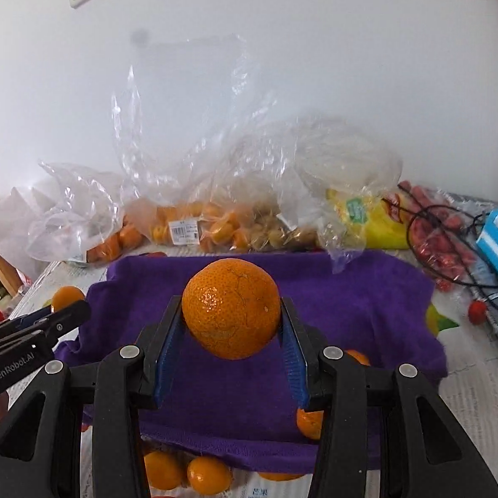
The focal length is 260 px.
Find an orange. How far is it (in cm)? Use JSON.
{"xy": [232, 299], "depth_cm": 9.8}
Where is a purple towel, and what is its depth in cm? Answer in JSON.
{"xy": [234, 411], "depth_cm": 18.1}
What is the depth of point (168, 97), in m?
0.25
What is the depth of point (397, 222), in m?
0.30
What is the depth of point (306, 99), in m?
0.34
